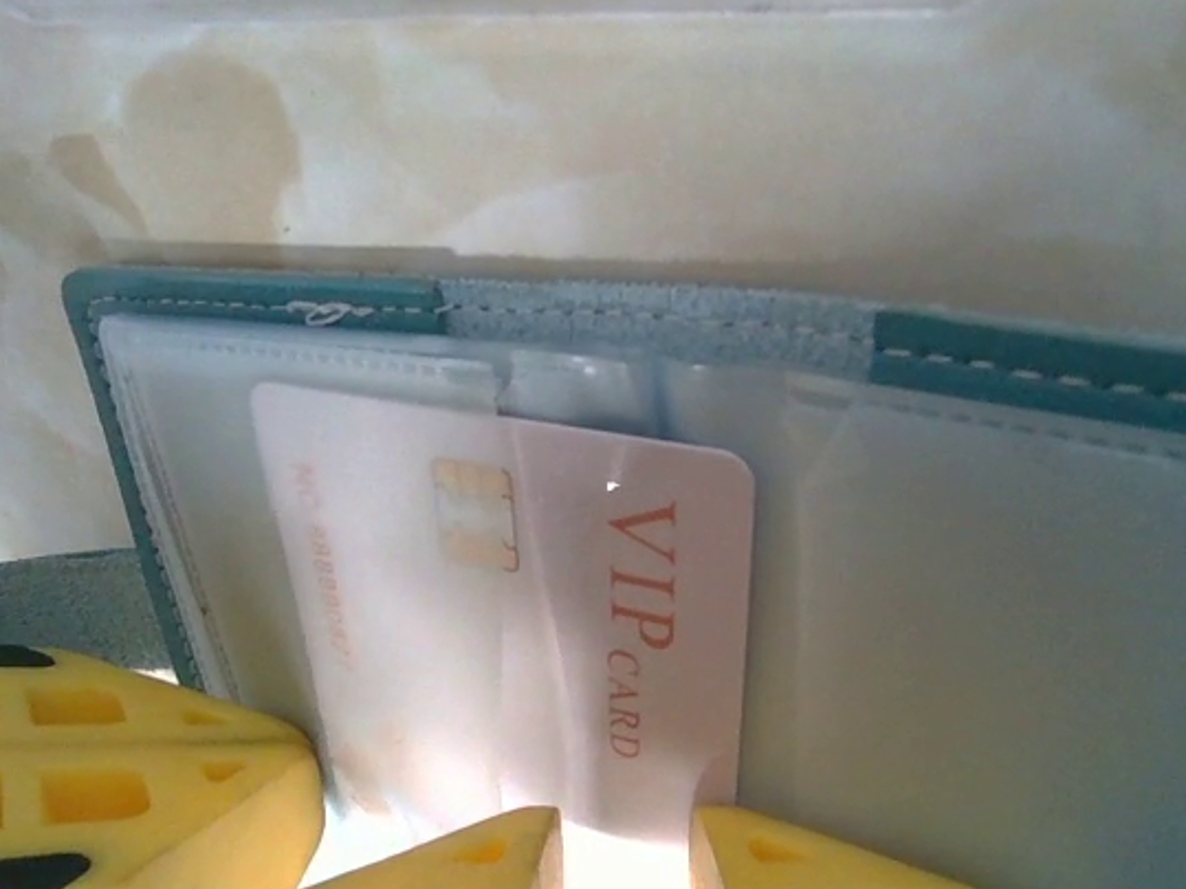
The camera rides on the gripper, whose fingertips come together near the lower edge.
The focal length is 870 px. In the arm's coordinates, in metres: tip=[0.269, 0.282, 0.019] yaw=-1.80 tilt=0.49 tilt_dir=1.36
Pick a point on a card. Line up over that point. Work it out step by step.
Card: at (562, 621)
Going straight down, the gripper lands at: (636, 838)
Gap right in the image ≈ -0.009 m
Gap up in the image ≈ 0.026 m
Image right, in the arm's axes = (cos(yaw), sin(yaw)) = (cos(-1.80), sin(-1.80)) = (-0.227, -0.974)
Image up, in the arm's axes = (-sin(yaw), cos(yaw)) = (0.974, -0.227)
Move = gap right × image right + gap up × image up = -0.009 × (-0.227, -0.974) + 0.026 × (0.974, -0.227) = (0.027, 0.003) m
Goal = tip + move = (0.269, 0.282) + (0.027, 0.003) = (0.296, 0.285) m
Distance to move = √(0.027² + 0.003²) = 0.027 m
Lined up before moving (within 0.02 m)? 0.027 ≥ 0.02, so no
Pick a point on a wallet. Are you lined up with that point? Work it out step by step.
Wallet: at (1066, 368)
Going straight down, the gripper lands at: (636, 838)
Gap right in the image ≈ 0.031 m
Gap up in the image ≈ 0.056 m
Image right, in the arm's axes = (cos(yaw), sin(yaw)) = (cos(-1.80), sin(-1.80)) = (-0.227, -0.974)
Image up, in the arm's axes = (-sin(yaw), cos(yaw)) = (0.974, -0.227)
Move = gap right × image right + gap up × image up = 0.031 × (-0.227, -0.974) + 0.056 × (0.974, -0.227) = (0.048, -0.043) m
Goal = tip + move = (0.269, 0.282) + (0.048, -0.043) = (0.317, 0.239) m
Distance to move = √(0.048² + (-0.043)²) = 0.064 m
Lined up (within 0.02 m)? 0.064 ≥ 0.02, so no
